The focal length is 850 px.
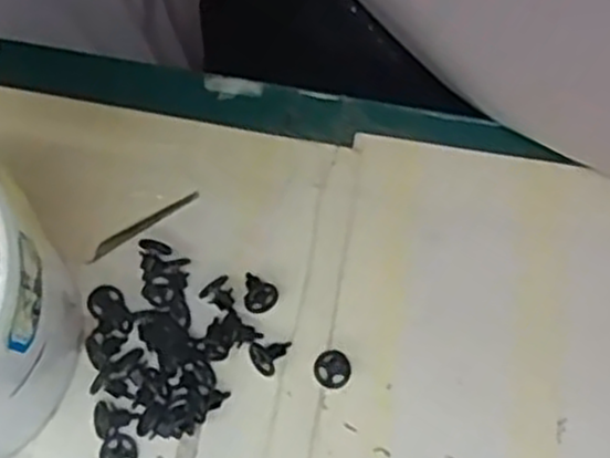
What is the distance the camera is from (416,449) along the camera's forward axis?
253mm

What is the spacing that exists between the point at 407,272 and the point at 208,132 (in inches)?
3.14

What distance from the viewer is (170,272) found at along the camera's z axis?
10.32 inches

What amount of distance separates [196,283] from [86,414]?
1.97 inches

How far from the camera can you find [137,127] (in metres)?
0.28

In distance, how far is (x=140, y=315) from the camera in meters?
0.26

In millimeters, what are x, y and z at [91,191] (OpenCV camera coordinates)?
(-70, -12, 273)

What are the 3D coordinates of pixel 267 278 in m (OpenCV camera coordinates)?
(-0.012, 0.015, 0.266)

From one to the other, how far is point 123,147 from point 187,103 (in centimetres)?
2.7

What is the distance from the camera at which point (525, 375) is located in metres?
0.26

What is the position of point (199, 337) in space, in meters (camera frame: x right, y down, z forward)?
(-0.032, 0.032, 0.257)

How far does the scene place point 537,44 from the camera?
0.24 meters

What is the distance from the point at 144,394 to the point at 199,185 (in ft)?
0.23

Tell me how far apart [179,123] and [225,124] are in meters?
0.02

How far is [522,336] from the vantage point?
0.26 metres

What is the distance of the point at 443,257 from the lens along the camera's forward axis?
0.27 m

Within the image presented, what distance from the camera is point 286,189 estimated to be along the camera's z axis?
0.28 m
